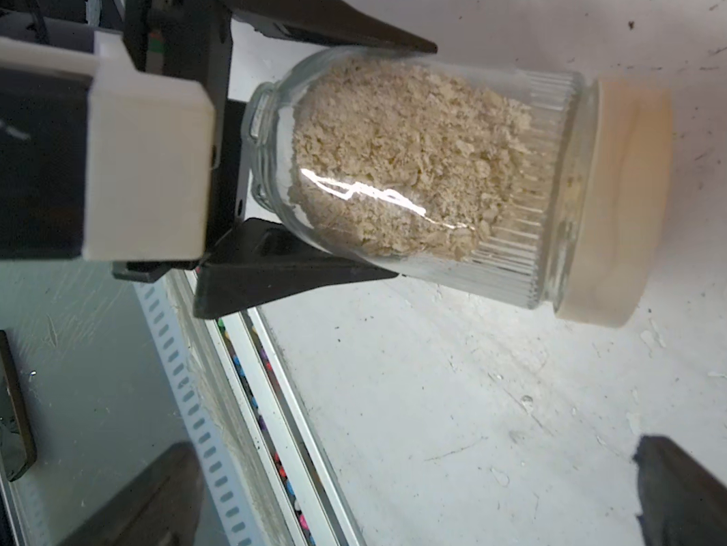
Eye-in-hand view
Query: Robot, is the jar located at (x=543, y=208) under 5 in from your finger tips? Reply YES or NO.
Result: YES
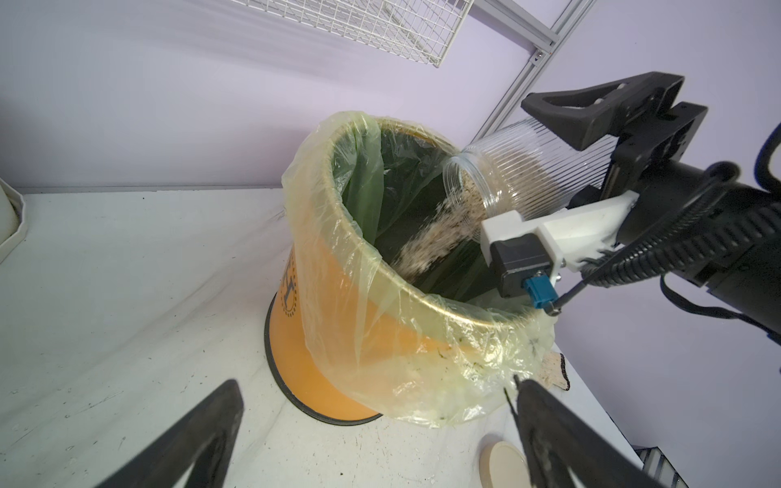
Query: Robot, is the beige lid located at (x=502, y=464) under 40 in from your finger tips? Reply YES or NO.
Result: YES
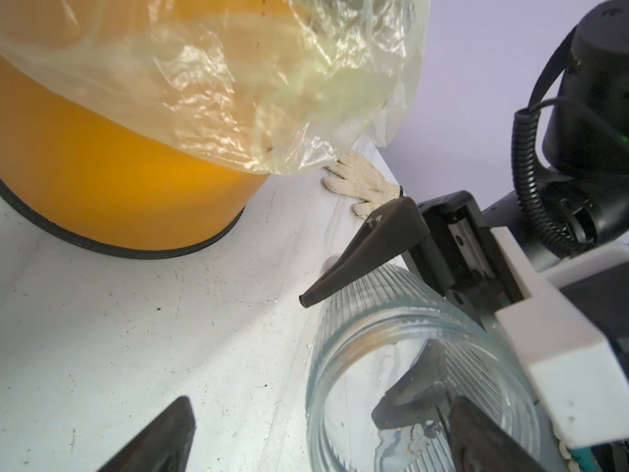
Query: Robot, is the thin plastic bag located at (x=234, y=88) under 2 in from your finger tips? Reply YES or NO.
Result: NO
